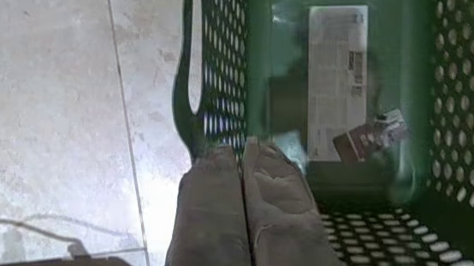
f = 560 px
> Is the white label located at <334, 105> too wide to be grasped by fingers that can open only to 40 millimetres?
Yes.
> To place the white label located at <334, 105> at the horizontal centre of the image, should we move it left or right?
Left.
